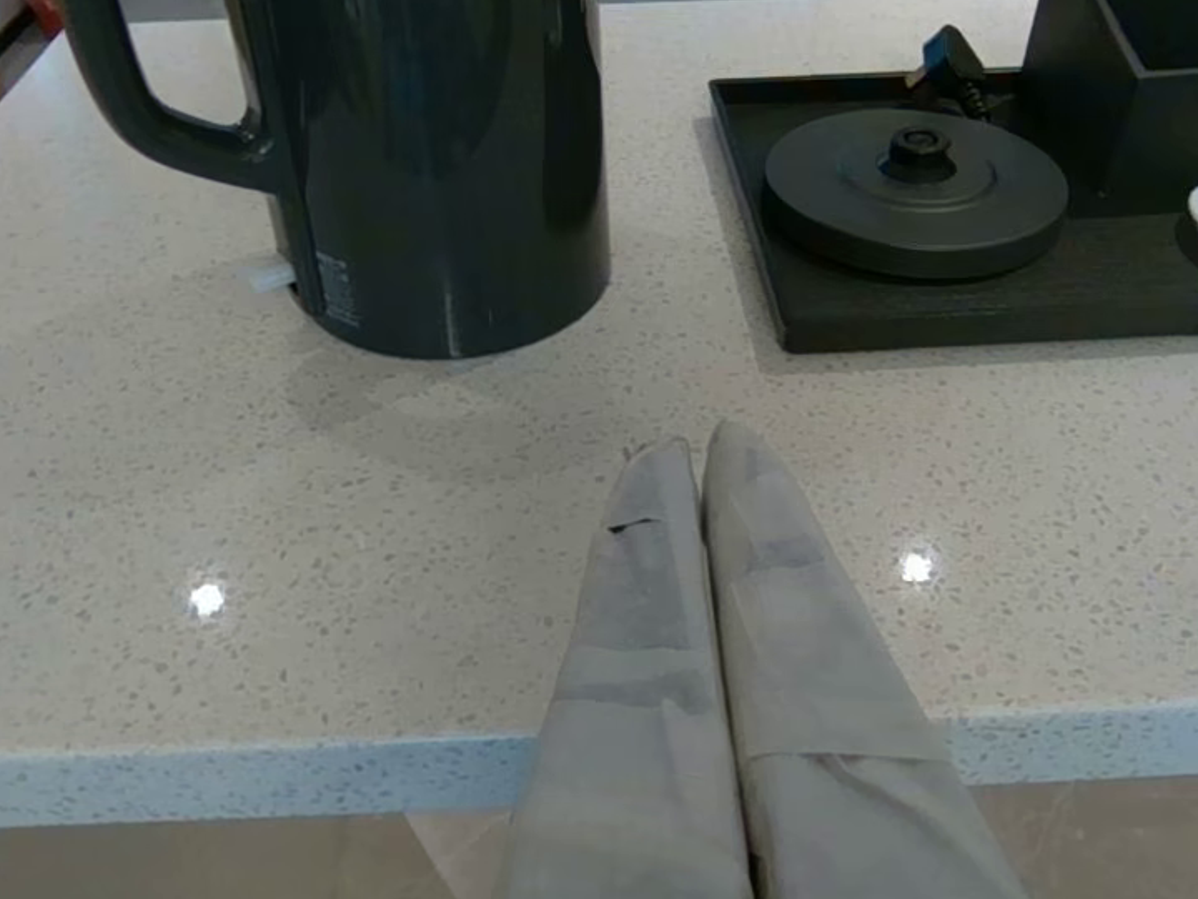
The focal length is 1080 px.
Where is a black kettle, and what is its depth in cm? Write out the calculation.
Location: (416, 142)
Edge pixels: (123, 139), (601, 139)
Apparent size = 601 - 123 = 478 px
Real size ≈ 16.7 cm
Distance from the camera = focal length * real size / apparent size = 1080 * 16.7 / 478 = 37.7 cm
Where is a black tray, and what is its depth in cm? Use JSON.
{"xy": [1133, 280], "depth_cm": 46.9}
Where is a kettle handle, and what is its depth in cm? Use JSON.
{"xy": [217, 150], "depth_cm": 36.3}
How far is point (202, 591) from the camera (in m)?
0.36
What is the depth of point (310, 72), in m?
0.35
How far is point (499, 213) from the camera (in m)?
0.39
